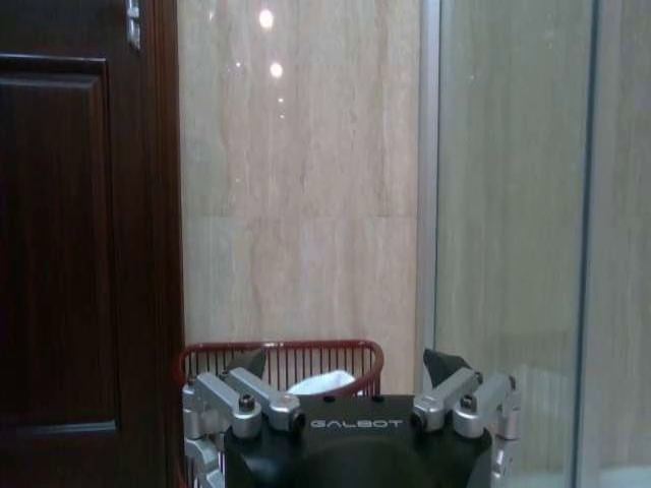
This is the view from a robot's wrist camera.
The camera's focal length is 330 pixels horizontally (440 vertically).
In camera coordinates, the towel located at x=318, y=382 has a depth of 24.5 in.
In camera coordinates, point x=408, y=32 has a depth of 25.9 in.
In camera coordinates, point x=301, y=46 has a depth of 25.7 in.
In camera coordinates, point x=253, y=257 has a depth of 26.3 in.
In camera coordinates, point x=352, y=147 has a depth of 26.2 in.
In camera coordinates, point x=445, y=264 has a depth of 25.5 in.
